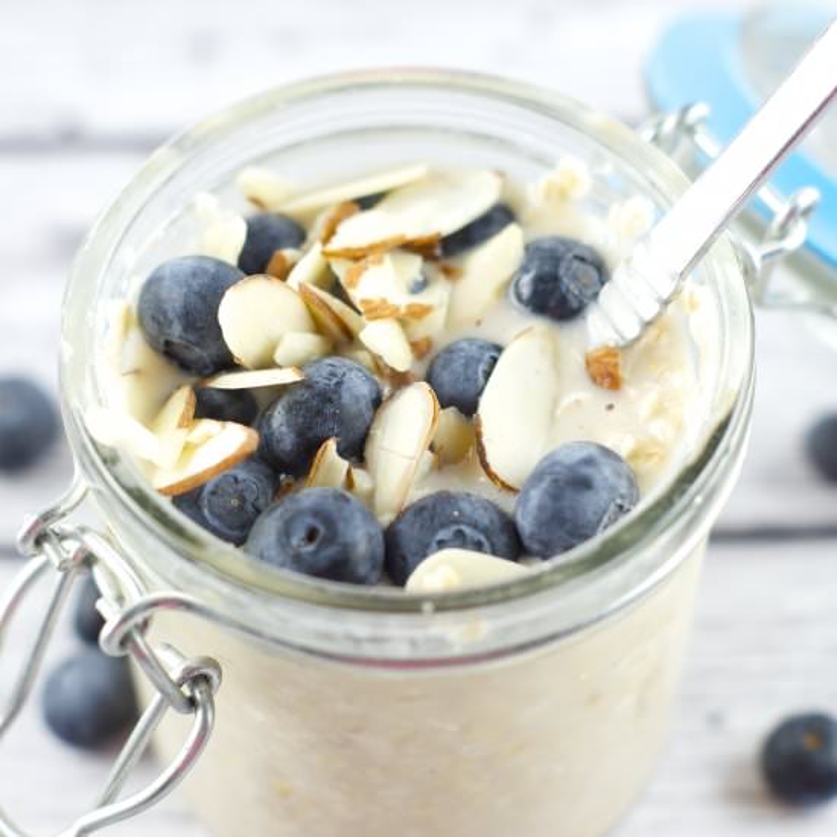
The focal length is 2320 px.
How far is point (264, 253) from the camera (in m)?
0.29
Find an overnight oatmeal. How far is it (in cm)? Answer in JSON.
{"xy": [397, 376], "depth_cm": 28.1}
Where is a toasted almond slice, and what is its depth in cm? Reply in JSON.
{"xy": [419, 212], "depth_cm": 29.7}
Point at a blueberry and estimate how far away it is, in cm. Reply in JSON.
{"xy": [320, 536], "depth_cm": 25.5}
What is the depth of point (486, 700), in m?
0.27
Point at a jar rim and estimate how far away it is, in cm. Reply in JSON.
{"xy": [390, 598], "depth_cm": 24.9}
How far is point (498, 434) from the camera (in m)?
0.27
